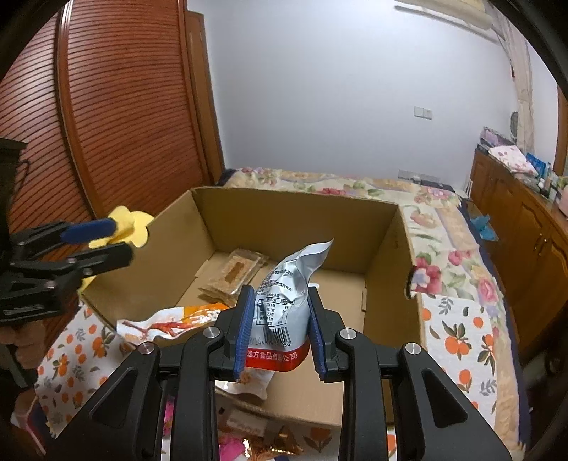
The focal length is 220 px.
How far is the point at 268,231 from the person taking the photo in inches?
12.74

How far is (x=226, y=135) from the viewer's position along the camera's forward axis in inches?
82.36

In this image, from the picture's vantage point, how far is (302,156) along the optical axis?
1990mm

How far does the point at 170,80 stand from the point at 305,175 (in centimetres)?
96.2

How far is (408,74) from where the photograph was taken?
1175 mm

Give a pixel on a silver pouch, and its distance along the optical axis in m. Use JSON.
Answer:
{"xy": [291, 280], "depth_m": 0.116}

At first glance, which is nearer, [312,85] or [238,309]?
[238,309]

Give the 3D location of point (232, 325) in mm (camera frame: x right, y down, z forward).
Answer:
(-19, 38, 85)

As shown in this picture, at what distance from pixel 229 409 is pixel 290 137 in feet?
6.770

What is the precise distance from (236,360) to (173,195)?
43.32 inches

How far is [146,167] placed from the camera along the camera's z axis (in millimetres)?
814

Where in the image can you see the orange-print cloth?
(458, 340)

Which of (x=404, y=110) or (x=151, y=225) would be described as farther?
(x=404, y=110)

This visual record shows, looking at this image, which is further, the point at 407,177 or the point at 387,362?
the point at 407,177

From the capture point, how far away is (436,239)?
74.1 centimetres

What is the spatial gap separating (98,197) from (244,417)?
2.787 ft

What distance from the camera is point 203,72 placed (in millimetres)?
1512

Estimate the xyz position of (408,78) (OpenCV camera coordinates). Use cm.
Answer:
(106.0, -127.4, 119.6)

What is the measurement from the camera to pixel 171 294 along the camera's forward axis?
0.286 metres
